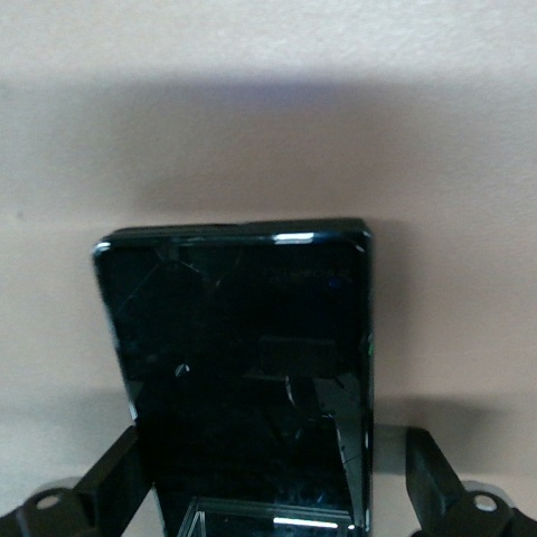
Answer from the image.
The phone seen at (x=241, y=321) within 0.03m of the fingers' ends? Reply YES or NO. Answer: NO.
